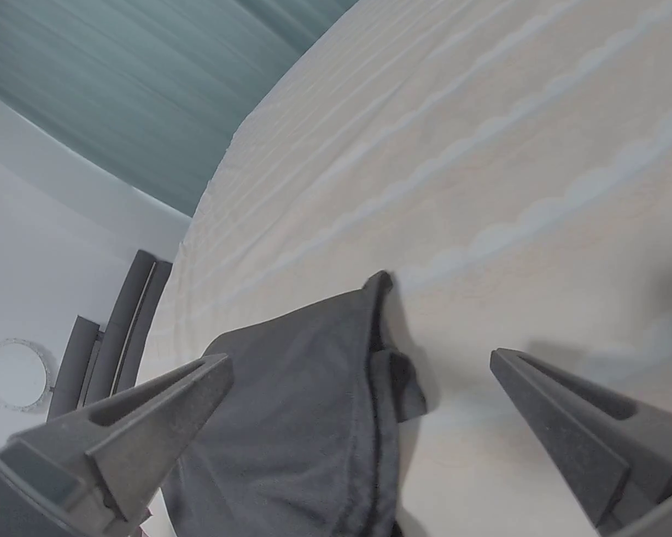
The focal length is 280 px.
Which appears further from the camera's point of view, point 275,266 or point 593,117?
point 275,266

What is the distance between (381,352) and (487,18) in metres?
0.318

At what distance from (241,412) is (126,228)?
7.595 ft

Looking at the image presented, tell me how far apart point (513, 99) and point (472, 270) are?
0.123 m

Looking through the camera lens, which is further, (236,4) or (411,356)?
(236,4)

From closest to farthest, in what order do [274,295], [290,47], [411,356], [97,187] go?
[411,356] → [274,295] → [290,47] → [97,187]

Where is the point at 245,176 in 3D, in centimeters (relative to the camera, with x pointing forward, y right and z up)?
(61.4, -21.1, 20.5)

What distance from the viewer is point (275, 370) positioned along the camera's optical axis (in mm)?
205

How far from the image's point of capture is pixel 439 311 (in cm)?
14.6

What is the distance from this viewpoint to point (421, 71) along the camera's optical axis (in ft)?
0.793

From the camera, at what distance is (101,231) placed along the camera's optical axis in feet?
5.840

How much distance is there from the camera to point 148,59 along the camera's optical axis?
45.61 inches

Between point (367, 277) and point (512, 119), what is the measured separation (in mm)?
145

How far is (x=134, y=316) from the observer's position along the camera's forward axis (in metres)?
1.796

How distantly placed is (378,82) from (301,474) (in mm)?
394

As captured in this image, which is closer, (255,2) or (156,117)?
(255,2)

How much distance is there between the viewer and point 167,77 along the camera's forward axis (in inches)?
50.02

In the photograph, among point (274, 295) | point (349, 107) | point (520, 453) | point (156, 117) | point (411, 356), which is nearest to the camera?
point (520, 453)

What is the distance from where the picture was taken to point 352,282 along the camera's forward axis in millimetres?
208

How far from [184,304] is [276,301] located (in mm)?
370

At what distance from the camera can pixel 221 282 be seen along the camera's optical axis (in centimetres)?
42.8

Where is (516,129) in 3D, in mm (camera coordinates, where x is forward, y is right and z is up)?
(140, 112, 82)

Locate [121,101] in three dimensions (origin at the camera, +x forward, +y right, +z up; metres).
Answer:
(1.364, -1.408, 0.998)
